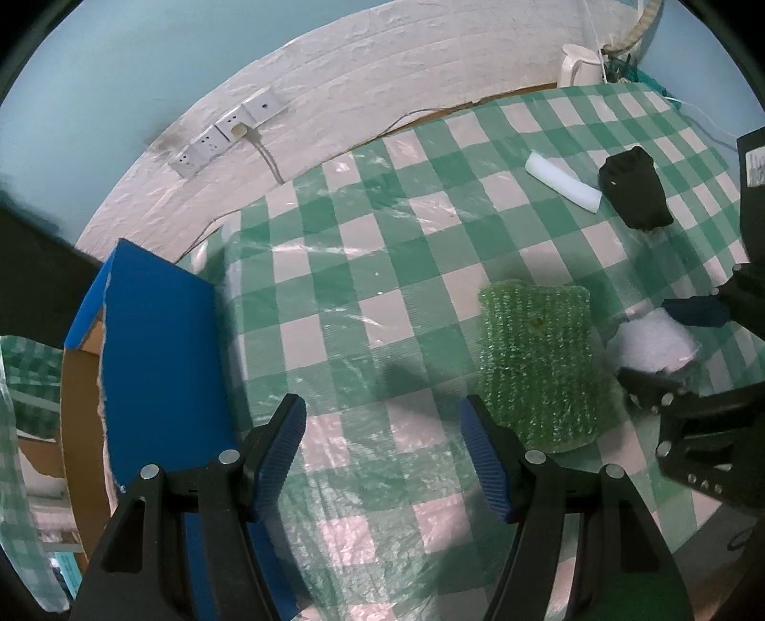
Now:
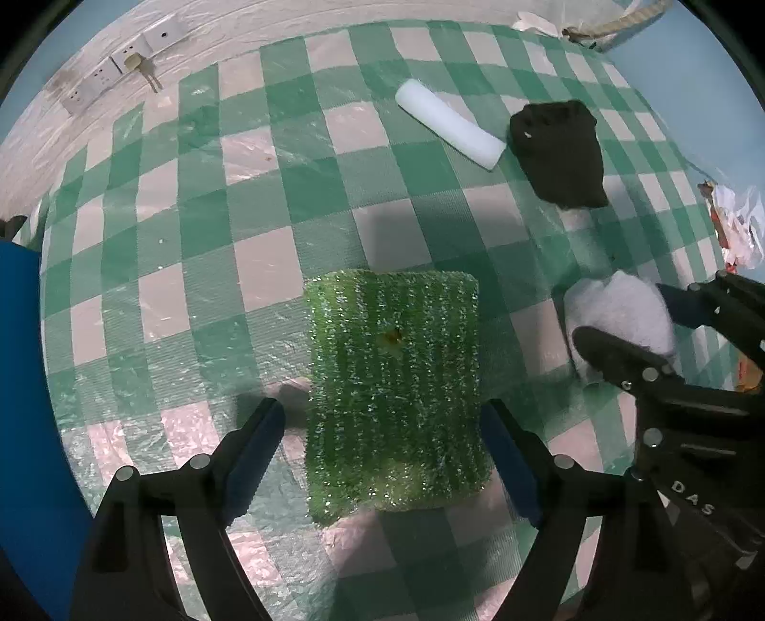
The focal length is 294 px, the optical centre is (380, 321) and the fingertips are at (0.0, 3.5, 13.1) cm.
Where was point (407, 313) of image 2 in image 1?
[546, 310]
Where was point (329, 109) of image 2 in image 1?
[483, 178]
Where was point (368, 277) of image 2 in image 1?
[523, 285]
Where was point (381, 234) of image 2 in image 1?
[539, 264]
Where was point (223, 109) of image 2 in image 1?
[400, 176]
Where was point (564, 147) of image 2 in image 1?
[637, 186]
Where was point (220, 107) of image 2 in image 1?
[398, 175]
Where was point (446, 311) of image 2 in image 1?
[570, 308]
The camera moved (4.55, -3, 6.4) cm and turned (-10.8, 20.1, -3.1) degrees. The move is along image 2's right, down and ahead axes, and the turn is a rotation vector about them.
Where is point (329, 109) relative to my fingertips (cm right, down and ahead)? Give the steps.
In image 1: (483, 178)
Lens distortion: too large to triangulate
Depth ≈ 12.8 cm
Right of the camera ≈ -2.8 cm
Down from the camera ≈ -11.6 cm
Offset = (right, down, depth) - fingertips = (-2.8, -11.6, 12.8) - (0.0, 3.5, 13.1) = (-2.8, -15.1, -0.3) cm
Between the fingers? no
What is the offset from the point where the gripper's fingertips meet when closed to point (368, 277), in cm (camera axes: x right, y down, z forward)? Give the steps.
In image 1: (523, 285)
Lens distortion: too large to triangulate
Depth ≈ 12.2 cm
Right of the camera = (x - centre x) × depth / focal length = (368 - 380) × 12.2 / 294 = -0.5 cm
Down from the camera = (y - centre y) × depth / focal length = (277 - 321) × 12.2 / 294 = -1.8 cm
Offset = (right, down, depth) - fingertips = (-0.5, -1.8, 12.2) - (0.0, 3.5, 13.1) = (-0.5, -5.3, -0.9) cm
Between the fingers? no
